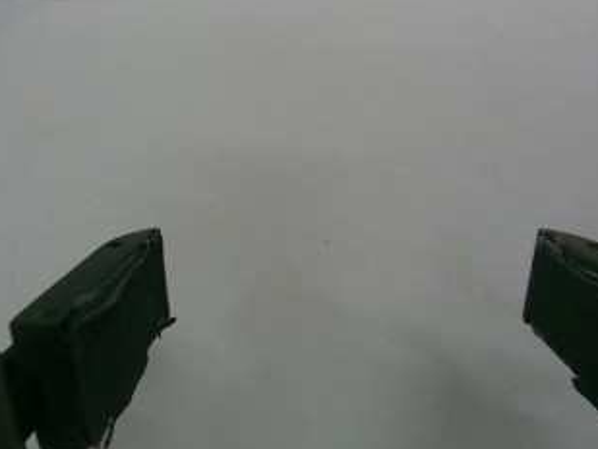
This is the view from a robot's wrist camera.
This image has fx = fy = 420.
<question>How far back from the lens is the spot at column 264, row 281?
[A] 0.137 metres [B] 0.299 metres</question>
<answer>[A] 0.137 metres</answer>
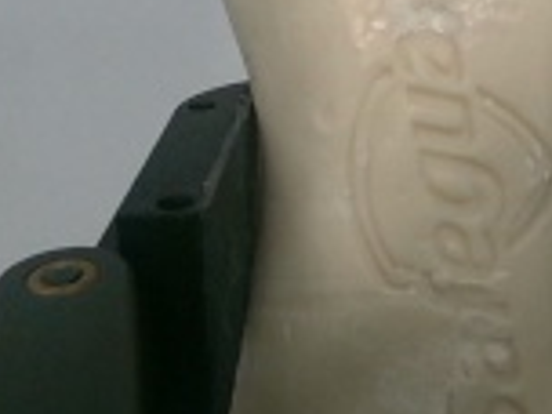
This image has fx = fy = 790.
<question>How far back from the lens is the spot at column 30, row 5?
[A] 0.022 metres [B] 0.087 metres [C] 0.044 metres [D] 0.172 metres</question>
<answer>[D] 0.172 metres</answer>
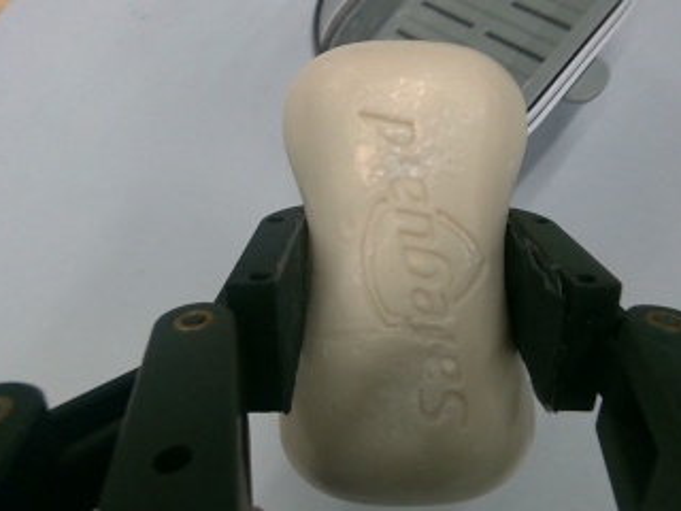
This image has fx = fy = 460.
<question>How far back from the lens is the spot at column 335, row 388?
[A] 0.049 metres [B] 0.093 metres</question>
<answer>[B] 0.093 metres</answer>
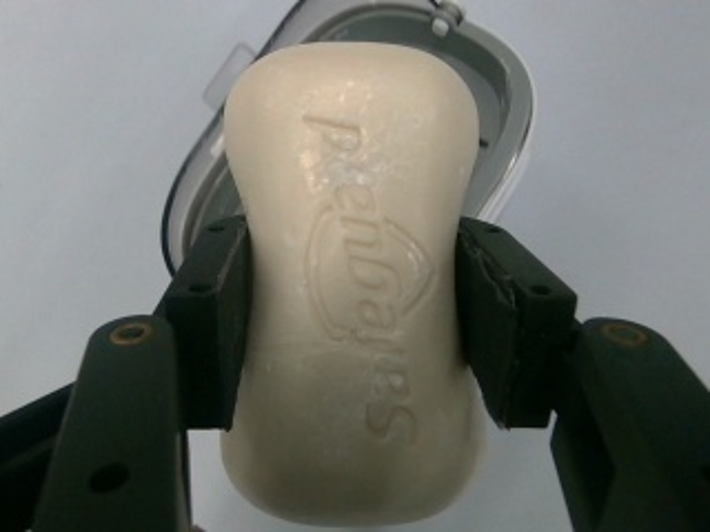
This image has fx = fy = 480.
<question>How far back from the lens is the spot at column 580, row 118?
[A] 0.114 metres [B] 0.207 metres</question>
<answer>[B] 0.207 metres</answer>
